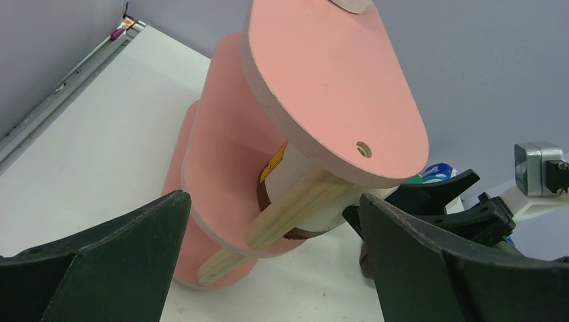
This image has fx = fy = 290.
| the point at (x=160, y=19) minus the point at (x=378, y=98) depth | 436mm |
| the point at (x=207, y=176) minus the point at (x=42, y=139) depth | -117mm |
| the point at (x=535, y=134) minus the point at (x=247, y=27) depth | 588mm |
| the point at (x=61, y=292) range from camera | 65mm |
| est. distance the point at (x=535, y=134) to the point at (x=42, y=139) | 1121mm |
